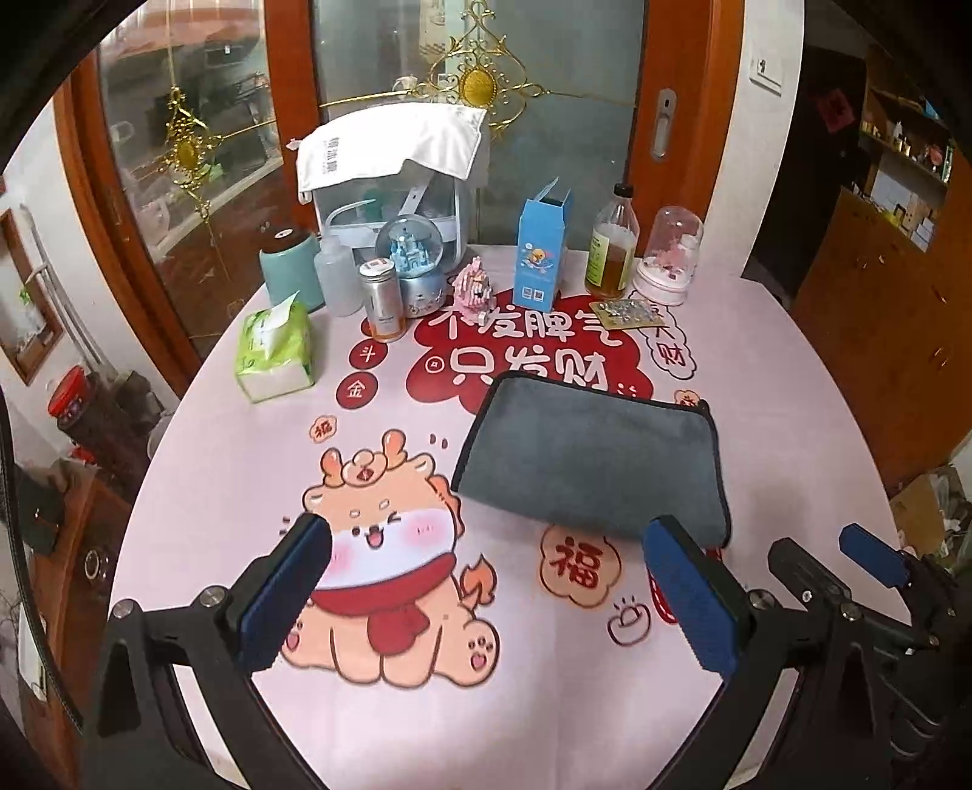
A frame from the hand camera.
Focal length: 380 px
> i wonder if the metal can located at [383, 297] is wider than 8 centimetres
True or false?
False
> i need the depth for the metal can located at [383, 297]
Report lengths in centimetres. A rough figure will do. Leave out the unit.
46
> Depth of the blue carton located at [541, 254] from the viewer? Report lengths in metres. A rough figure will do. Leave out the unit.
0.49
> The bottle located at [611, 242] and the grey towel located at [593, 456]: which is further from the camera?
bottle
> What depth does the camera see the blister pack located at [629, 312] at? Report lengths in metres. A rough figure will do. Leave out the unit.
0.56
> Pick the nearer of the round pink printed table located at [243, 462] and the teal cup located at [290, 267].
round pink printed table
